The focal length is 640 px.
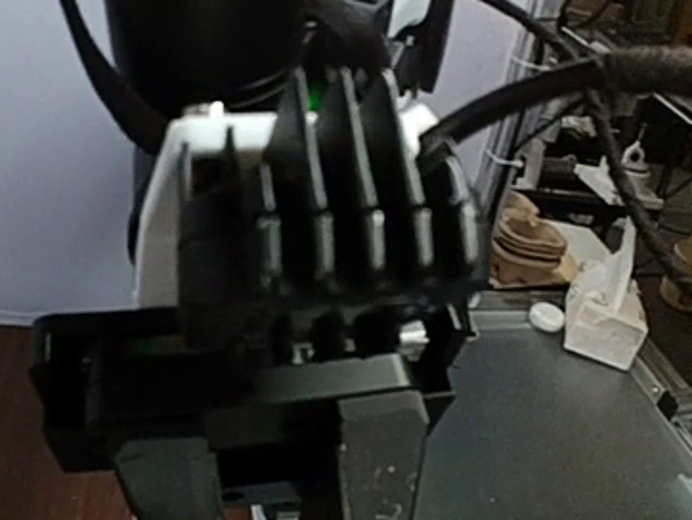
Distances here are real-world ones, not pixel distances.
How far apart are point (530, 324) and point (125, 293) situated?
51.5cm

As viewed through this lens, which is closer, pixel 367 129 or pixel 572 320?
pixel 367 129

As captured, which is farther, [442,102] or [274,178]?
[442,102]

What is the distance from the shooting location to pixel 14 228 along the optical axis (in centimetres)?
63.0

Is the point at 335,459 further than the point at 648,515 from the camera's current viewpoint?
No

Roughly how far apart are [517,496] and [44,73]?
0.610 m

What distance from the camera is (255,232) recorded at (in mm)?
62

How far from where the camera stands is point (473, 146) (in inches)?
28.50

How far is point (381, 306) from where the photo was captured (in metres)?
0.070

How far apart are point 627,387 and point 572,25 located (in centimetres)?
43.9

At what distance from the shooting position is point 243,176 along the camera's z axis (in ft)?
0.211

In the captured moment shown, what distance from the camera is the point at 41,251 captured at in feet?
2.133

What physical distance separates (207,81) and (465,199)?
0.352 feet

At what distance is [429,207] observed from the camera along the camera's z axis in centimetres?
6.9

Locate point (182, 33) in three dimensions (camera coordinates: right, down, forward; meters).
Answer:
(-0.039, -0.054, 0.145)

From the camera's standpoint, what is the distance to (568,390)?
28.50 inches

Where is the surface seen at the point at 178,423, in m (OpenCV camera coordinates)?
(-0.033, 0.033, 0.123)

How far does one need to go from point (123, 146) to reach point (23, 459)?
32.0 centimetres

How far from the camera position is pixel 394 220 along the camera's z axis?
0.221 ft

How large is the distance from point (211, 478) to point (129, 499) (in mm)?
17

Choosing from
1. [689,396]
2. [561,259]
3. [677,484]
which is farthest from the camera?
[561,259]

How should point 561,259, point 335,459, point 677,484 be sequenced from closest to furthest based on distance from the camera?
point 335,459 < point 677,484 < point 561,259

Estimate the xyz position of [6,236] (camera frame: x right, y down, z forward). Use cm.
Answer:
(-36.7, -2.2, 63.2)
